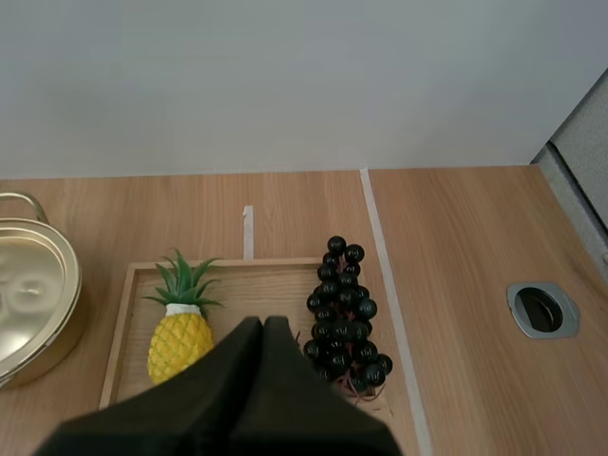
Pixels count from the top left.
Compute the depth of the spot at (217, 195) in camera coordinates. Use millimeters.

491 millimeters, roughly.

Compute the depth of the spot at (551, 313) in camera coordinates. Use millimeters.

423 millimeters, roughly.

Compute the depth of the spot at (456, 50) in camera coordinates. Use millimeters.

386 millimeters, roughly.

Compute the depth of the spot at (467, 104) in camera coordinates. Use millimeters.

446 millimeters, roughly.

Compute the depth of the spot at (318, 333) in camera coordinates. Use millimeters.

342 millimeters, roughly.

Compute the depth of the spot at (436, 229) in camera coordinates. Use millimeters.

478 millimeters, roughly.

